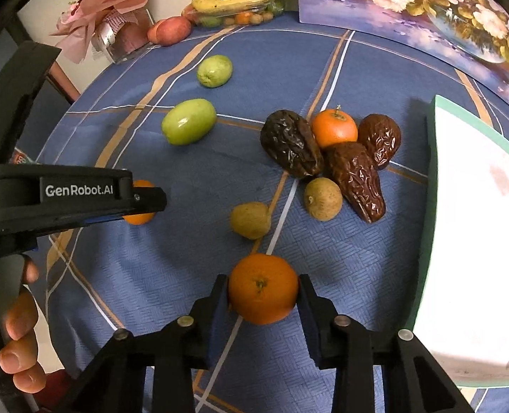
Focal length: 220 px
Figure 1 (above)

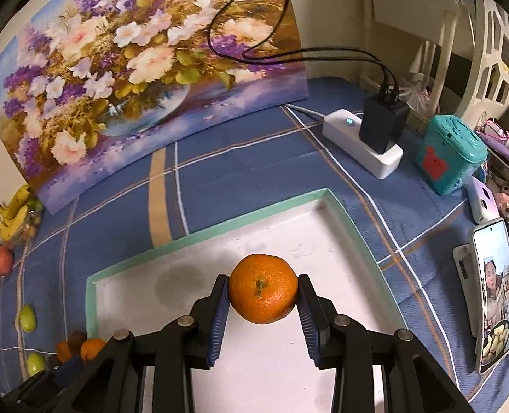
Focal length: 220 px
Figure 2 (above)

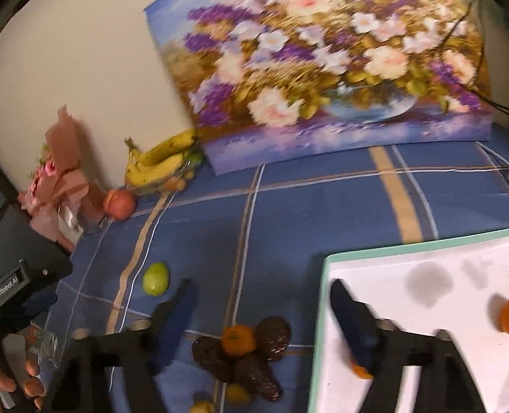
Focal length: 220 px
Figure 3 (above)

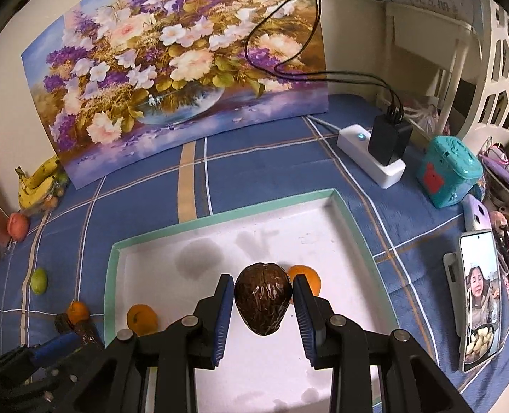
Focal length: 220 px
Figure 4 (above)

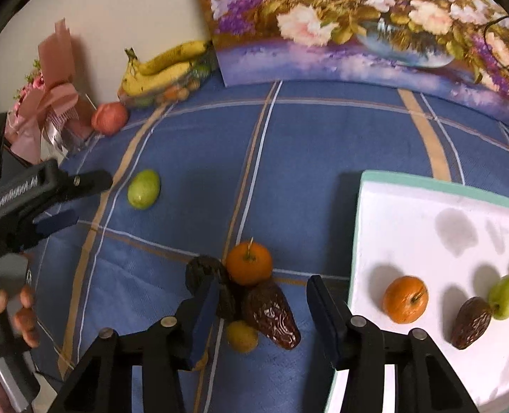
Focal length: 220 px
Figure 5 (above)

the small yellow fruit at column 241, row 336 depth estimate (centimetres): 13
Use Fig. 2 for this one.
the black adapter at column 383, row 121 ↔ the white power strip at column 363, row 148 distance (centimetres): 5
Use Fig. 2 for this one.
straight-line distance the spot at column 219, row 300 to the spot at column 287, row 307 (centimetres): 3
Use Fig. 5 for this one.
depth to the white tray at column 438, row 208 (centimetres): 15
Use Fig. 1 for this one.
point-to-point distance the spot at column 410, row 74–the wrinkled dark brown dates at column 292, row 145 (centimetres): 22
